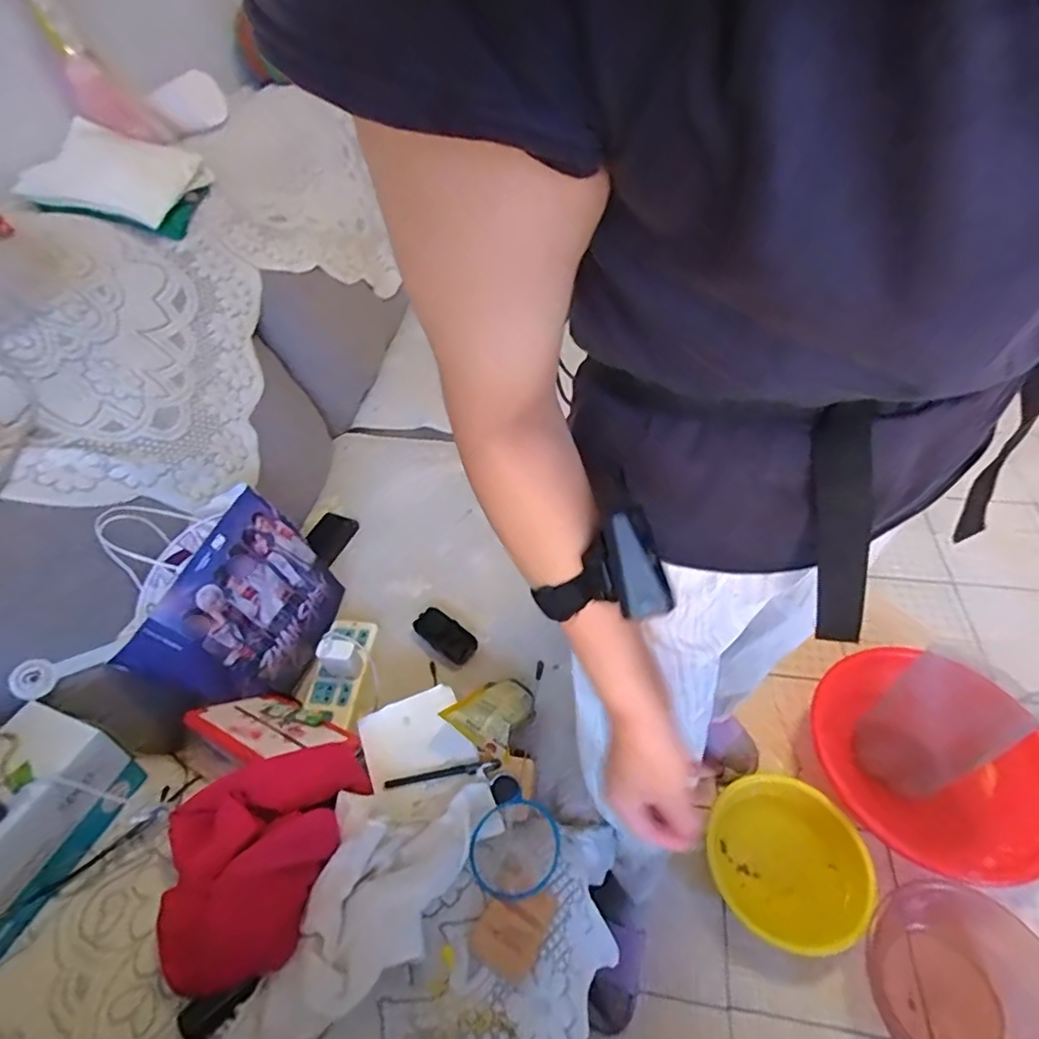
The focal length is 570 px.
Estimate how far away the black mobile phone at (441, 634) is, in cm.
89.4
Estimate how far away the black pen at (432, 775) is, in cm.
68.7
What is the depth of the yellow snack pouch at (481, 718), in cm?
75.9
